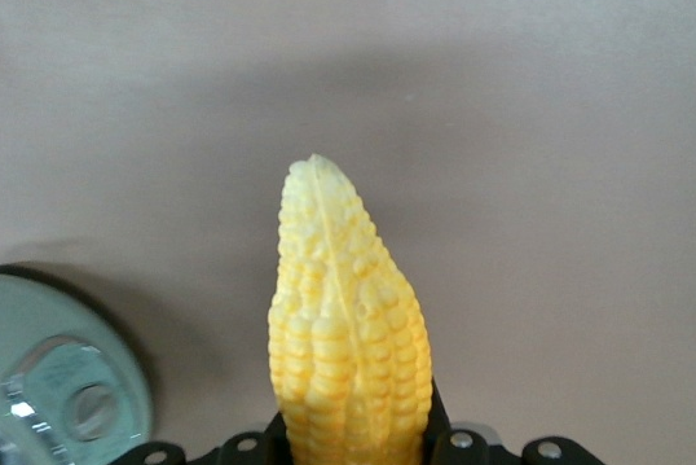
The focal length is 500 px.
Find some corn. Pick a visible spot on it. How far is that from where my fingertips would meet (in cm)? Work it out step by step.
Where the fingertips would meet: at (368, 395), depth ≈ 16.4 cm
Corn: at (351, 372), depth ≈ 11.4 cm
Ahead = object depth − fingertip depth = 11.4 − 16.4 = -5.0 cm
Right of the fingertips ≈ -0.1 cm
Down from the fingertips ≈ -2.3 cm
Total distance = √(ahead² + right² + down²) = √((-5.0)² + (-0.1)² + (-2.3)²) = 5.5 cm
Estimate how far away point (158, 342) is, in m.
0.46
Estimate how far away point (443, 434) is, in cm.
11.9
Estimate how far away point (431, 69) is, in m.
0.34
